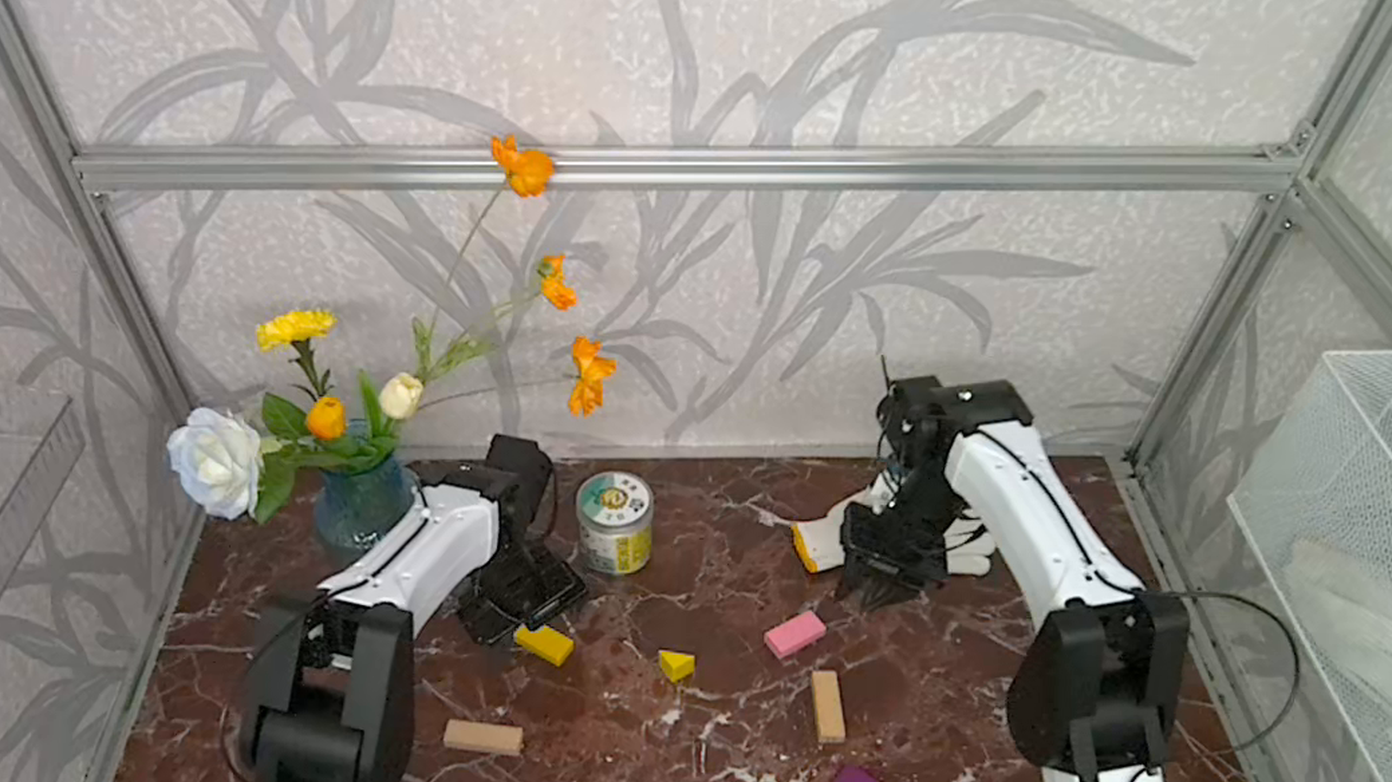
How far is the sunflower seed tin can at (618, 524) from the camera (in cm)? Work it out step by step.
Actual size ≈ 12.3 cm
Opposite edges: (618, 469), (618, 579)
Size in pixels = 579 − 469 = 110 px
Focal length ≈ 990 px
Depth = focal length × actual size ÷ size in pixels = 990 × 12.3 ÷ 110 = 110.7 cm
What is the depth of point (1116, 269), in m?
1.09
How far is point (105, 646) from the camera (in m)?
1.06
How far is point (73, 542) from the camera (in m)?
1.00
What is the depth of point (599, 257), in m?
1.07
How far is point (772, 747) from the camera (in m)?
0.98
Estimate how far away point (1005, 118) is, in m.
0.95
